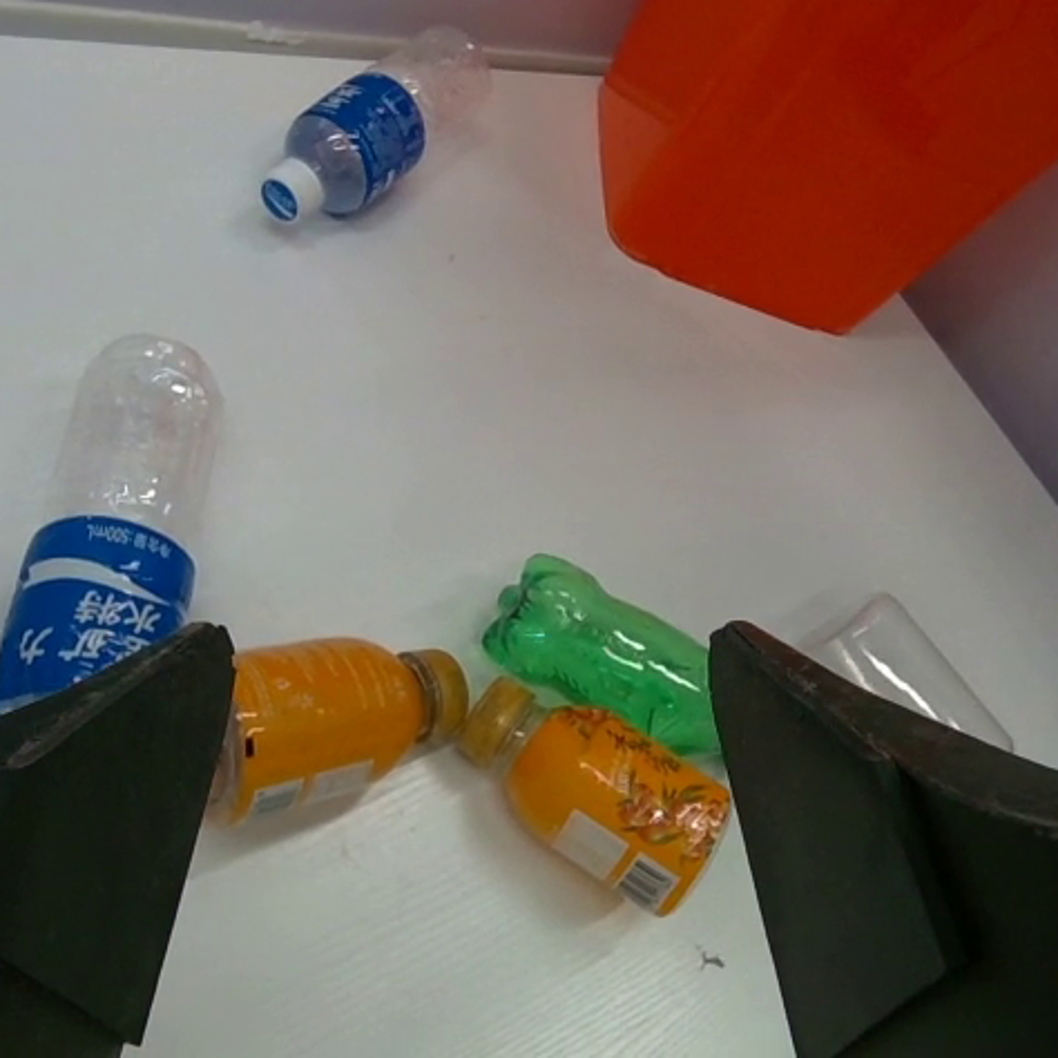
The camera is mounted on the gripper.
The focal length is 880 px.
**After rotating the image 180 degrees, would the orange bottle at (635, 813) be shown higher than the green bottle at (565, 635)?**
Yes

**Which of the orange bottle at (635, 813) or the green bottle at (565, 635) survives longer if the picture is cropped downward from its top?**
The orange bottle

